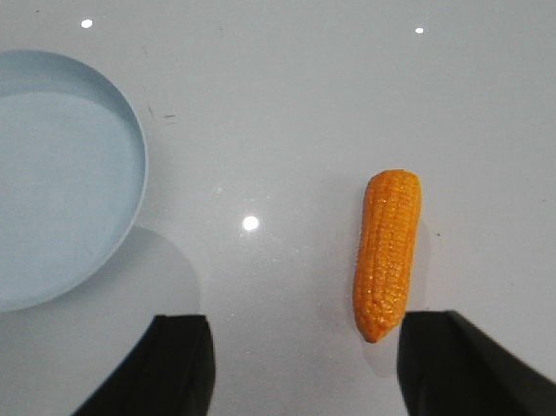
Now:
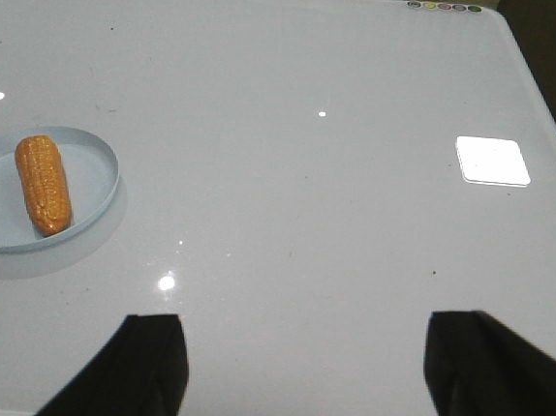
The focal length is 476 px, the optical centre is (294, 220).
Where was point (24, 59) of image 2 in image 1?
[64, 37]
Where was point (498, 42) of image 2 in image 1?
out of view
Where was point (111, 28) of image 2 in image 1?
out of view
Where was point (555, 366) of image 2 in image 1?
on the gripper
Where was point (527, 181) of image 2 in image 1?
out of view
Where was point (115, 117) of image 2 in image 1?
[172, 127]
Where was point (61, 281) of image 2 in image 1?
hidden
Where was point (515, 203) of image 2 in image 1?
out of view
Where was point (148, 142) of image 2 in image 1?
[213, 169]
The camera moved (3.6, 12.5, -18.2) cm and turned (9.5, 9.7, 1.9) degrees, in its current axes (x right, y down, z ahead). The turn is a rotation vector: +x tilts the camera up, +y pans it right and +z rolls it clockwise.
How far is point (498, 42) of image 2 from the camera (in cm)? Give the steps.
In image 1: out of view, so can't triangulate
Depth: about 81.3 cm
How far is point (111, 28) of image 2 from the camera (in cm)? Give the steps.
In image 1: out of view, so can't triangulate
Depth: about 77.2 cm
